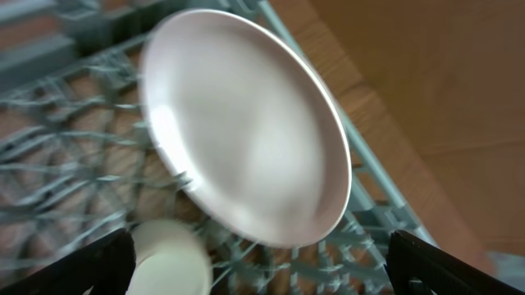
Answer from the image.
Query: Let me know the depth of the plate located at column 203, row 66.
[A] 10.2 centimeters
[B] 18.9 centimeters
Result: [B]
Query: What vertical jog, in the end effector's frame, puts the fingertips in line with the plate located at column 203, row 66?
[A] down 4.4 centimeters
[B] up 4.4 centimeters
Result: [B]
Query: Work out how far left or right the plate located at column 203, row 66 is from the claw.
[A] left 4.1 centimeters
[B] right 4.1 centimeters
Result: [A]
